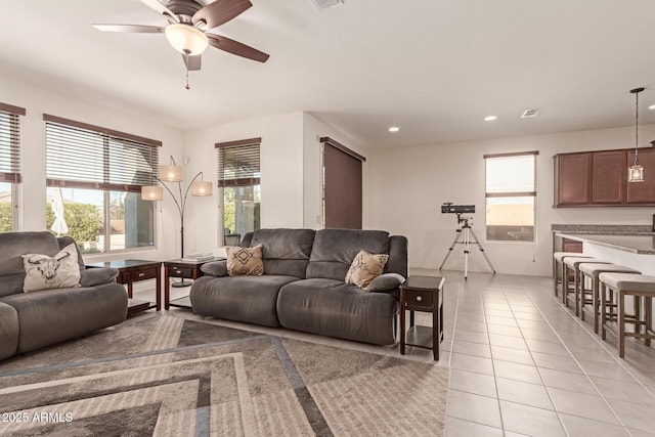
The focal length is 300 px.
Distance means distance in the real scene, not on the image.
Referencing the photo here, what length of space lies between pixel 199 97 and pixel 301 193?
6.14 ft

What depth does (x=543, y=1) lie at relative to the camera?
7.29ft

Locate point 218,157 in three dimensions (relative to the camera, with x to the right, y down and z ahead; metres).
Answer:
(-1.88, -1.06, 5.24)

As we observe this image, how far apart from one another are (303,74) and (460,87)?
6.27ft

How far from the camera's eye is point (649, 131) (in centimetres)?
519

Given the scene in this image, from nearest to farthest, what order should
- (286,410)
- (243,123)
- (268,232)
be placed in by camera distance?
(286,410)
(268,232)
(243,123)

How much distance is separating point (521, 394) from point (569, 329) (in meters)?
1.66

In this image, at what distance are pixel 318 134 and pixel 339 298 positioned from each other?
3.05 m

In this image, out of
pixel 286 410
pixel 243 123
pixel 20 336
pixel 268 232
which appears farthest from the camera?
pixel 243 123

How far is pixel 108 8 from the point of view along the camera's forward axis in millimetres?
2307

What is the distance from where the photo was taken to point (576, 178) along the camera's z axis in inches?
214

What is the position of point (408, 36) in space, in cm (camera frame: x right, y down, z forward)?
(71, -159, 264)

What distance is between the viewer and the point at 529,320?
3373 millimetres

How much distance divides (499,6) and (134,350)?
4.02m

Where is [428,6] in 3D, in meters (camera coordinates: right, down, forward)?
(0.75, -1.58, 2.27)

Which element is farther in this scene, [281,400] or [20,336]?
[20,336]

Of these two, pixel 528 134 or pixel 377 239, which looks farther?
pixel 528 134

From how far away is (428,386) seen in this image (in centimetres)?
206

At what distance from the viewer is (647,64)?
10.3ft

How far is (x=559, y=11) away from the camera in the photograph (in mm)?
2322

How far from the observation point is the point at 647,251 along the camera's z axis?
2441 mm

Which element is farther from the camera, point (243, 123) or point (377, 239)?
point (243, 123)

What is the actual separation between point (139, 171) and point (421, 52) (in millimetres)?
4434
